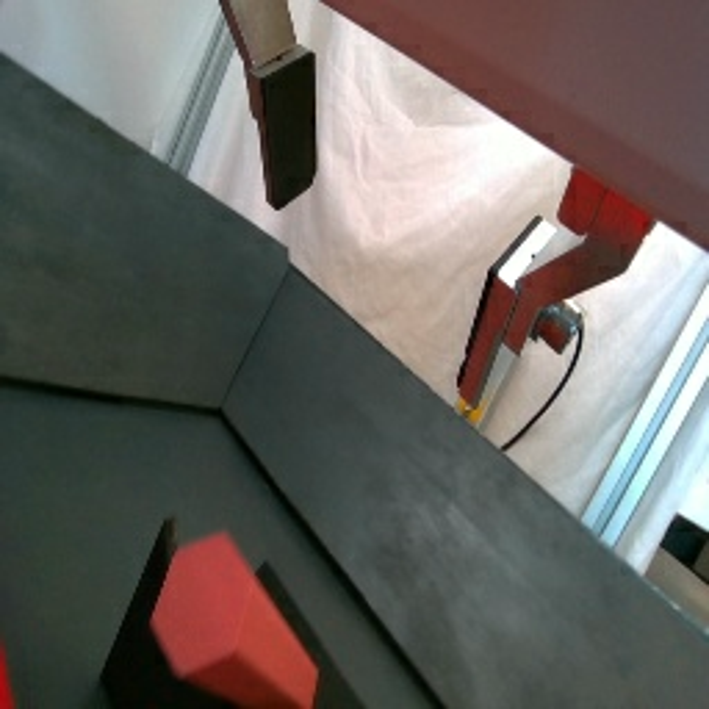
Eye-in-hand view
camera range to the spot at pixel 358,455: 18.6 inches
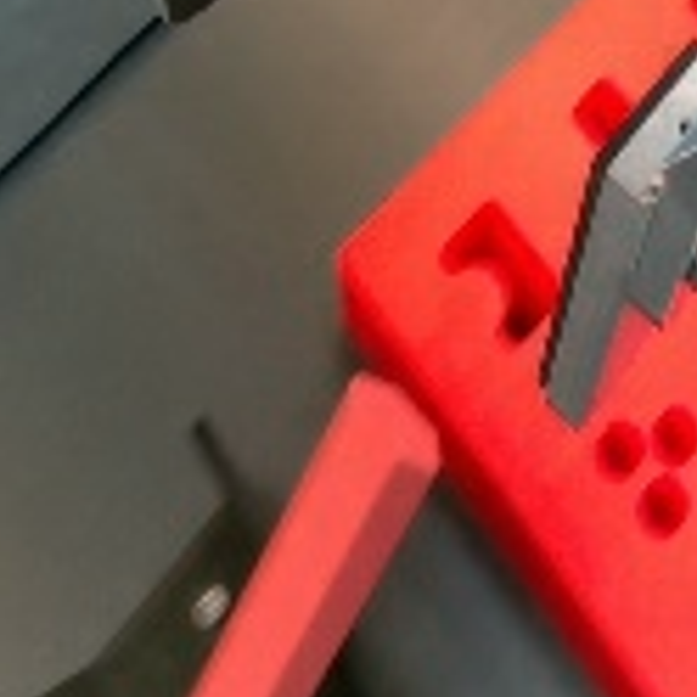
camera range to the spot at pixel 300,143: 16.2 inches
